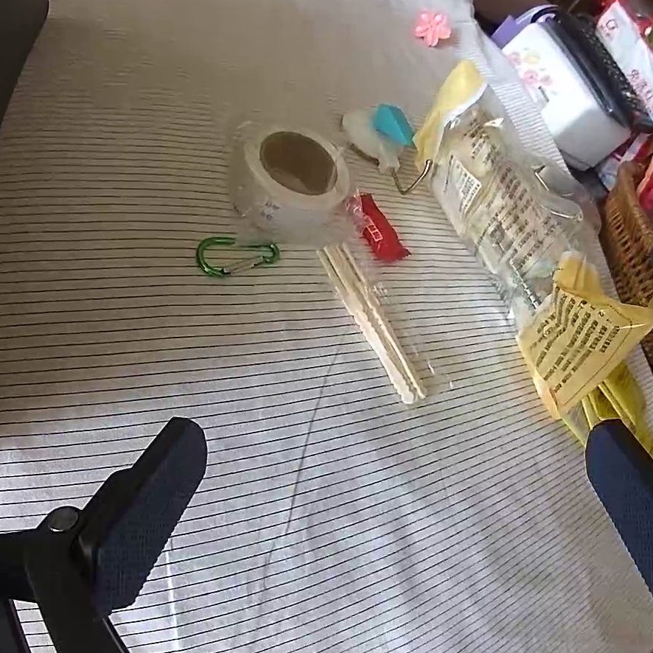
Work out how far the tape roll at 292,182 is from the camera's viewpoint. 21.9 centimetres.
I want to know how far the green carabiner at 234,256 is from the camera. 21.3 centimetres.
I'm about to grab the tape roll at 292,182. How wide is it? 6.2 centimetres.
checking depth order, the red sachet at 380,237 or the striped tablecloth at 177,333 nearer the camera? The striped tablecloth.
